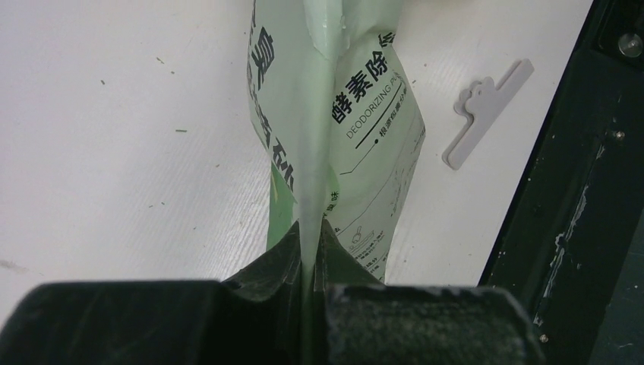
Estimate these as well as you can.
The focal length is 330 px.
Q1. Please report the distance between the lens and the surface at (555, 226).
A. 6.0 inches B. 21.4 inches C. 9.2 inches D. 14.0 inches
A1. D

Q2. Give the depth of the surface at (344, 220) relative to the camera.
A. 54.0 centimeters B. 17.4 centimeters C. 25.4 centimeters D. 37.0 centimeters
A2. B

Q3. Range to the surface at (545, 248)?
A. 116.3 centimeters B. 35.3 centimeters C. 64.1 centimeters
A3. B

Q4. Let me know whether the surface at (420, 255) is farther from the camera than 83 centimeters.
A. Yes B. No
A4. B

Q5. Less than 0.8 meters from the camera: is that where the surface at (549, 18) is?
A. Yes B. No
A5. A

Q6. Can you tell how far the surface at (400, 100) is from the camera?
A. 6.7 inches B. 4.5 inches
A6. A

